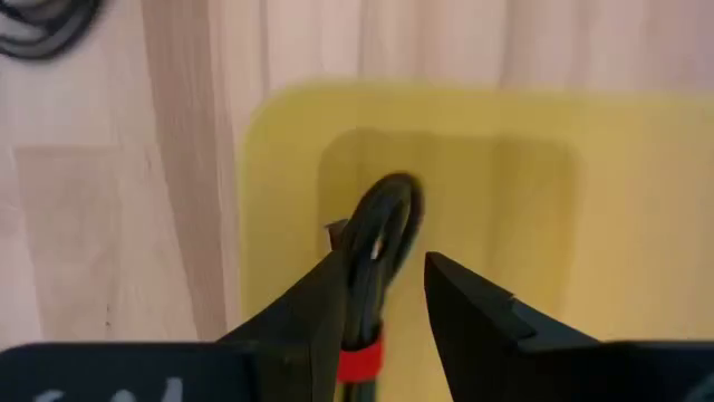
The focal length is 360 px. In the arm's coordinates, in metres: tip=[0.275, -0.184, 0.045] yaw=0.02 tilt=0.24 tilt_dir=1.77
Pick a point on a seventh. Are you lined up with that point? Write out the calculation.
Seventh: pixel (377, 262)
Going straight down, the gripper lands at: (388, 261)
Offset right in the picture ≈ -0.004 m
Offset up in the picture ≈ -0.001 m
Picture right, in the arm's axes = (cos(yaw), sin(yaw)) = (cos(0.02), sin(0.02)) = (1.000, 0.020)
Picture up, in the arm's axes = (-sin(yaw), cos(yaw)) = (-0.020, 1.000)
Move = offset right × picture right + offset up × picture up = -0.004 × (1.000, 0.020) + (-0.001) × (-0.020, 1.000) = (-0.004, -0.001) m
New position = tip + move = (0.275, -0.184) + (-0.004, -0.001) = (0.271, -0.185) m
Length of the move = √((-0.004)² + (-0.001)²) = 0.004 m
Lined up (within 0.02 m)? 0.004 < 0.02, so yes
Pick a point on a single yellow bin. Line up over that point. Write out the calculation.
Single yellow bin: pixel (279, 156)
Going straight down, the gripper lands at: (388, 261)
Offset right in the picture ≈ -0.047 m
Offset up in the picture ≈ 0.032 m
Picture right, in the arm's axes = (cos(yaw), sin(yaw)) = (cos(0.02), sin(0.02)) = (1.000, 0.020)
Picture up, in the arm's axes = (-sin(yaw), cos(yaw)) = (-0.020, 1.000)
Move = offset right × picture right + offset up × picture up = -0.047 × (1.000, 0.020) + 0.032 × (-0.020, 1.000) = (-0.048, 0.031) m
New position = tip + move = (0.275, -0.184) + (-0.048, 0.031) = (0.227, -0.153) m
Length of the move = √((-0.048)² + 0.031²) = 0.057 m
Lined up already (within 0.02 m)? 0.057 ≥ 0.02, so no
